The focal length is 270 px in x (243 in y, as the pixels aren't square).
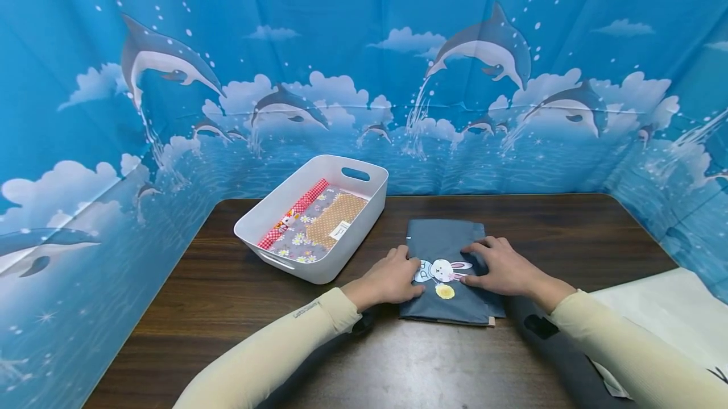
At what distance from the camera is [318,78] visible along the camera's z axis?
52.2 centimetres

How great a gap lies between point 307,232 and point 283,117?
280 mm

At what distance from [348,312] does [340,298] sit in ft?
0.072

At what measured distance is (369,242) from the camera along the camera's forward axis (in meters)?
0.596

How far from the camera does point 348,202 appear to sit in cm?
65.8

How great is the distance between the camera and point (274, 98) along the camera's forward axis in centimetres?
54.1

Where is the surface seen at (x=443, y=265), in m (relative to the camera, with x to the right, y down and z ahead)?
(0.139, 0.140, 0.536)

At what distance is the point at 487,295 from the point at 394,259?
0.186 metres

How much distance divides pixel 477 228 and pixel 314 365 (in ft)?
1.385

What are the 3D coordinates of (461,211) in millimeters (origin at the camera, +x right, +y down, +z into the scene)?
(223, 27, 682)

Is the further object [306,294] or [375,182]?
[375,182]

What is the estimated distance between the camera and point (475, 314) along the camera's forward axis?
1.484ft

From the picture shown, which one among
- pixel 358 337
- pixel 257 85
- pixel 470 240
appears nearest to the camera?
pixel 358 337

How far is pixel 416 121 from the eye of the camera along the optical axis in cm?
59.5

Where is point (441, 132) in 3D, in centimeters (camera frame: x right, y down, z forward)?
(15.2, -17.0, 59.8)

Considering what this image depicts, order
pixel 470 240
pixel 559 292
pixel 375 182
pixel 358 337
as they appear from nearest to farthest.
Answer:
pixel 559 292 < pixel 358 337 < pixel 470 240 < pixel 375 182

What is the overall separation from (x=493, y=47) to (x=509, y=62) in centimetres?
4.4

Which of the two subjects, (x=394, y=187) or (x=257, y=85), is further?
(x=394, y=187)

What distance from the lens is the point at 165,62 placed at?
18.91 inches

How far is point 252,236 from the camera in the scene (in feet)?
1.792

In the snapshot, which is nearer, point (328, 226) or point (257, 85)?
point (257, 85)

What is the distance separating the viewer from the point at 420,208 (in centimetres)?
72.5

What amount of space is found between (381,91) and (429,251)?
0.374 m
